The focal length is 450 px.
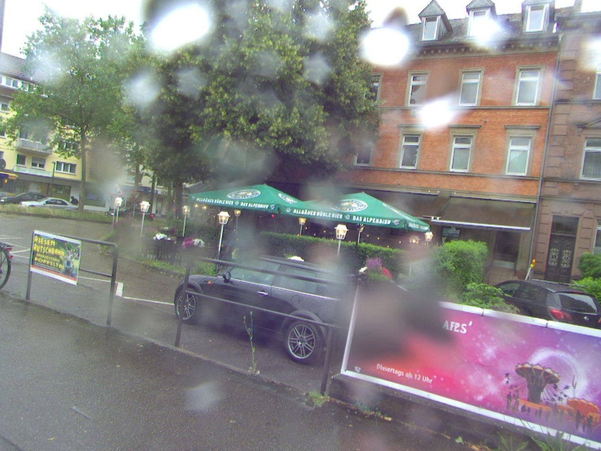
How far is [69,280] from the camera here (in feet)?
20.5

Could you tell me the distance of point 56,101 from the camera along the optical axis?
3291cm

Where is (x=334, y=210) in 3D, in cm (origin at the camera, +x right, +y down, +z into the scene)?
(106, -46, 1389)

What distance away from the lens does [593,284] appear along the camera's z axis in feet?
50.2

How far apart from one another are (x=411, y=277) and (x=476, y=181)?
10507mm

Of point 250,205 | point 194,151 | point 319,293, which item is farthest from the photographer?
point 194,151

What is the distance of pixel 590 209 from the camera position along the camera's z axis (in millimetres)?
21264

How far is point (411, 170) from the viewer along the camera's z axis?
83.2ft

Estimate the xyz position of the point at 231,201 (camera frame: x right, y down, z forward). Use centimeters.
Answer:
(-244, -81, 1581)

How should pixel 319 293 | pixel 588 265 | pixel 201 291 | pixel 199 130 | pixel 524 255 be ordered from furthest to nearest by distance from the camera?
1. pixel 524 255
2. pixel 199 130
3. pixel 588 265
4. pixel 201 291
5. pixel 319 293

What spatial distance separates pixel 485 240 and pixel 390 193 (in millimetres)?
5607

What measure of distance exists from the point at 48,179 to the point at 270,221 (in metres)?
37.9

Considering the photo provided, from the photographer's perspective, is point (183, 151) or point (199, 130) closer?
point (199, 130)

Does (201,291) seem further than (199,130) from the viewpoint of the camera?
No

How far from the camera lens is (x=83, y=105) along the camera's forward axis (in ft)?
104

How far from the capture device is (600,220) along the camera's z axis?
69.4ft

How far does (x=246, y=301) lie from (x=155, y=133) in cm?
1598

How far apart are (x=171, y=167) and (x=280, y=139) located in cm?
547

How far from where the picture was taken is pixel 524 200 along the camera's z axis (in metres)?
22.7

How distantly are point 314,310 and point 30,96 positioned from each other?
109ft

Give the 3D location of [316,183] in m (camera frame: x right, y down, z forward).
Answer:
(0.98, -2.55, 28.32)

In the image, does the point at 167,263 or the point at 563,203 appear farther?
the point at 563,203

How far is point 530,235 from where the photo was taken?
2251cm
